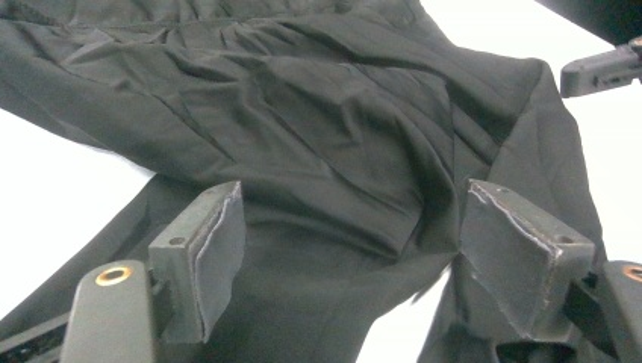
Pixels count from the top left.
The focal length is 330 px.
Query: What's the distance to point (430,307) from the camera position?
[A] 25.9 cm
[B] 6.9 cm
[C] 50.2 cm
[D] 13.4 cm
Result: [D] 13.4 cm
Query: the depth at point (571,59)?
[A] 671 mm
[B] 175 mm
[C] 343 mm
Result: [C] 343 mm
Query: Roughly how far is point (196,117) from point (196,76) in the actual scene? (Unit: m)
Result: 0.022 m
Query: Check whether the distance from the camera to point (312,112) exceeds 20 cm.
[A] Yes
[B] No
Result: [B] No
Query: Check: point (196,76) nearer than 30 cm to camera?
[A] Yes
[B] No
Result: [A] Yes
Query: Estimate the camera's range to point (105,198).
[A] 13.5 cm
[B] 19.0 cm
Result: [A] 13.5 cm
